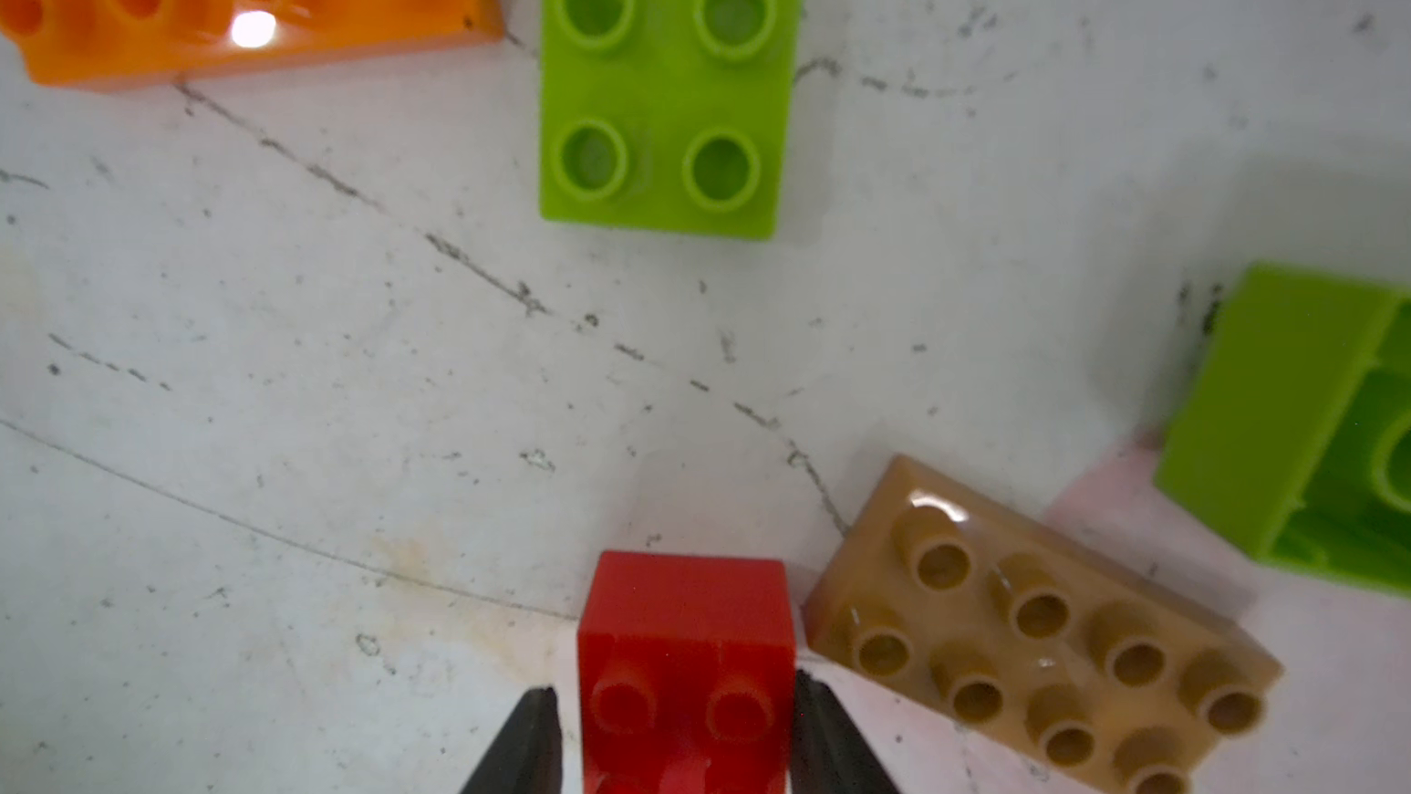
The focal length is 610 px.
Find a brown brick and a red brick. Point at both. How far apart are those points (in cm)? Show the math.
Brown brick: pixel (1043, 641), depth ~ 8.9 cm
Red brick: pixel (688, 668), depth ~ 8.9 cm
Gap in the image plane ~ 5.2 cm
Depth gap = 8.9 - 8.9 = 0.0 cm
Total distance = sqrt(gap in the image plane**2 + depth gap**2) = sqrt(5.2**2 + 0.0**2) = 5.2 cm
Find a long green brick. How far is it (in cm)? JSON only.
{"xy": [669, 25], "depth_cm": 7.3}
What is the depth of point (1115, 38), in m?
0.079
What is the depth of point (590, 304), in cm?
9.5
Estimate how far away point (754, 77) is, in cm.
7.4
